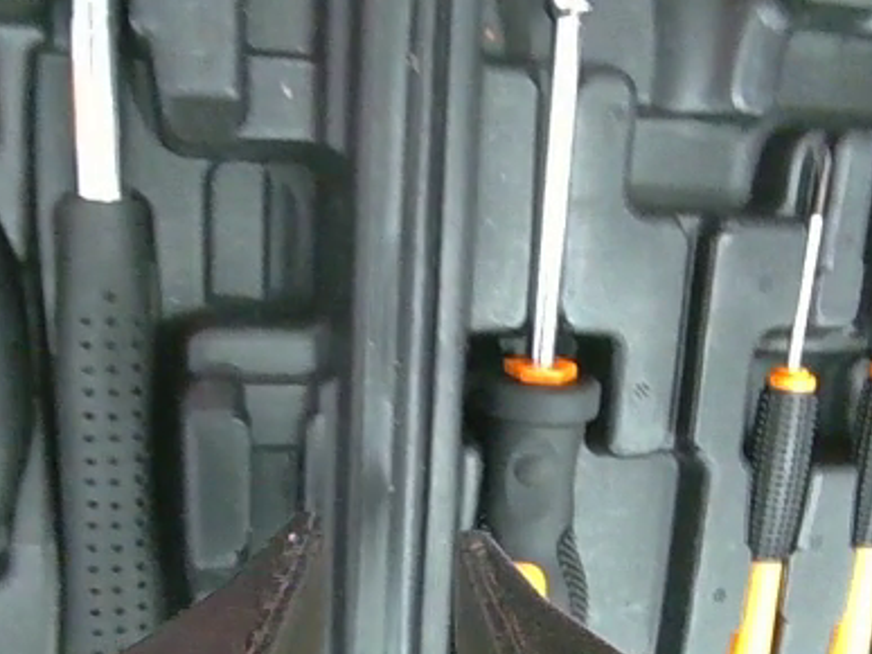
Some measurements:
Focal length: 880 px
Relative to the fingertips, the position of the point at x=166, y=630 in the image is lower.
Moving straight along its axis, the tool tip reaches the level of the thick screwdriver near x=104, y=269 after 0.041 meters.
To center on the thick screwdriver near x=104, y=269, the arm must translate left.
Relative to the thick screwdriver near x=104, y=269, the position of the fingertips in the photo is lower.
